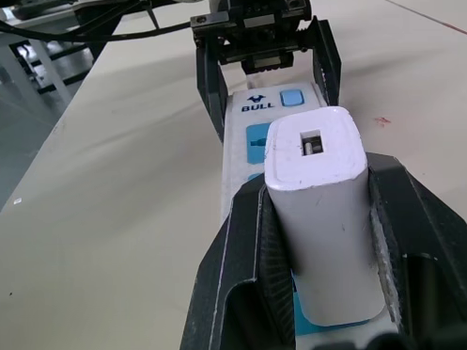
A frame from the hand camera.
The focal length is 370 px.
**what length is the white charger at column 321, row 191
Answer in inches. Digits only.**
2.2

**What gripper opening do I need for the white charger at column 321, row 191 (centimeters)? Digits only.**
1.9

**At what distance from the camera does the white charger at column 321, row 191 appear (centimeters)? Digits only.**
7.6

